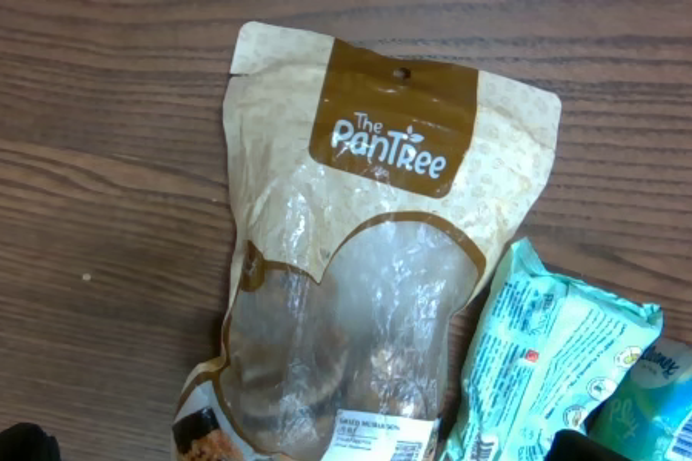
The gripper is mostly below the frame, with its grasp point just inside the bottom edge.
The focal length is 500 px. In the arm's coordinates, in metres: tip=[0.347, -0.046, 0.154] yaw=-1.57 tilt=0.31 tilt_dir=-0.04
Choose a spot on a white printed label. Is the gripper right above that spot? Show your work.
White printed label: pixel (375, 451)
Where the gripper would land: (287, 315)
Offset right in the image ≈ 0.041 m
Offset up in the image ≈ -0.064 m
Image right, in the arm's axes = (cos(yaw), sin(yaw)) = (cos(-1.57), sin(-1.57)) = (0.001, -1.000)
Image up, in the arm's axes = (-sin(yaw), cos(yaw)) = (1.000, 0.001)
Move = offset right × image right + offset up × image up = 0.041 × (0.001, -1.000) + (-0.064) × (1.000, 0.001) = (-0.064, -0.041) m
New position = tip + move = (0.347, -0.046) + (-0.064, -0.041) = (0.283, -0.087) m
Distance to move = √((-0.064)² + (-0.041)²) = 0.076 m
Lined up (within 0.02 m)? 0.076 ≥ 0.02, so no
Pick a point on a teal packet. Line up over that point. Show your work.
Teal packet: pixel (563, 335)
Where the gripper would land: (287, 315)
Offset right in the image ≈ 0.125 m
Offset up in the image ≈ -0.009 m
Image right, in the arm's axes = (cos(yaw), sin(yaw)) = (cos(-1.57), sin(-1.57)) = (0.001, -1.000)
Image up, in the arm's axes = (-sin(yaw), cos(yaw)) = (1.000, 0.001)
Move = offset right × image right + offset up × image up = 0.125 × (0.001, -1.000) + (-0.009) × (1.000, 0.001) = (-0.009, -0.125) m
New position = tip + move = (0.347, -0.046) + (-0.009, -0.125) = (0.338, -0.171) m
Distance to move = √((-0.009)² + (-0.125)²) = 0.125 m
Lined up already (within 0.02 m)? 0.125 ≥ 0.02, so no
